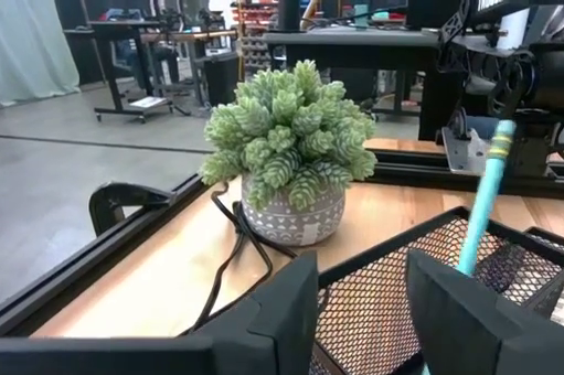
Which direction, left or right, aligns the end effector with the teal pen seen at (483, 199)? Use a full sentence. Relative to my fingers, the teal pen seen at (483, 199) is on my right.
Forward distance along the gripper's pointing direction, fingertips to the teal pen seen at (483, 199), in cm? Use a full sentence. The approach depth from the fingertips to the teal pen seen at (483, 199) is about 4.2 centimetres.
In the camera on the hand, the teal pen seen at (483, 199) is how much up or down from the gripper center line, in cm? Use a full sentence. Relative to where the jaws point in the wrist view, the teal pen seen at (483, 199) is 0.7 centimetres up.
